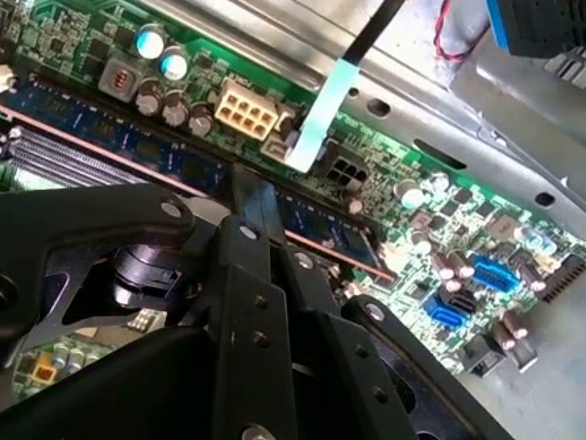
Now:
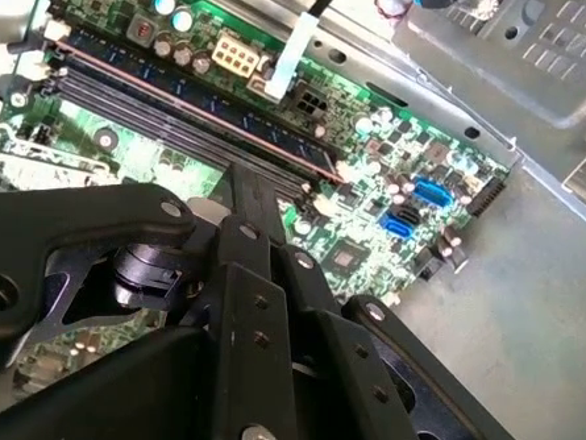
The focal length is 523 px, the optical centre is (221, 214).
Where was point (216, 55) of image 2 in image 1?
[221, 113]
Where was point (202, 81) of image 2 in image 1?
[201, 143]
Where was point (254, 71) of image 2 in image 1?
[271, 131]
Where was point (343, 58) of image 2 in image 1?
[385, 110]
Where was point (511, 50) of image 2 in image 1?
out of view
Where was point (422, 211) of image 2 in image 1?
[477, 294]
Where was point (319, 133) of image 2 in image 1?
[354, 209]
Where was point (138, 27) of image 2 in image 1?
[115, 75]
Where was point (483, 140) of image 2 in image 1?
[559, 207]
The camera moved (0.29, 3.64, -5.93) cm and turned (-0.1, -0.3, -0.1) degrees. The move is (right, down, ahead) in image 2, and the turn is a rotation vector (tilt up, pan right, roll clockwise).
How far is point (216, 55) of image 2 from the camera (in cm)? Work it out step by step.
In image 1: (221, 113)
Lens distortion: small
Without the rotation = (221, 113) rotated by (0.1, 0.3, 0.1) degrees = (224, 112)
Parallax in y = 112 - 55 = 57 px
Pixels from centre = 112 - 214 = -102 px
Depth = (focal length * move down - pixels from centre * move ahead) / parallax = (523 * 3.64 - (-102) * (-5.93)) / 57 = (1903.72 - 604.86) / 57 = 1298.86 / 57 = 22.8 cm
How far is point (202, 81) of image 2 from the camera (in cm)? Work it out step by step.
In image 1: (201, 143)
Lens distortion: small
Without the rotation = (201, 143) rotated by (0.1, 0.3, 0.1) degrees = (204, 142)
Parallax in y = 142 - 81 = 61 px
Pixels from centre = 142 - 214 = -72 px
Depth = (focal length * move down - pixels from centre * move ahead) / parallax = (523 * 3.64 - (-72) * (-5.93)) / 61 = (1903.72 - 426.96) / 61 = 1476.76 / 61 = 24.2 cm
